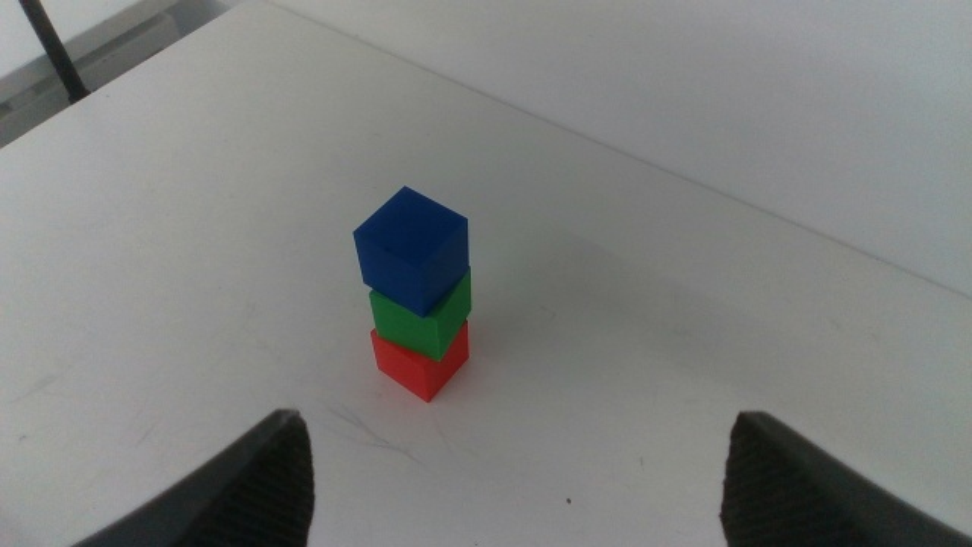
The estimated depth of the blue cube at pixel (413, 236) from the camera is 40.4cm.
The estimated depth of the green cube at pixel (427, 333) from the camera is 44.5cm.
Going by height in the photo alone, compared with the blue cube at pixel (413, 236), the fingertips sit lower.
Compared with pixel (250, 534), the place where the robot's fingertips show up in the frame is higher.
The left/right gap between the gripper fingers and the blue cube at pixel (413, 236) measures 4.9cm left.
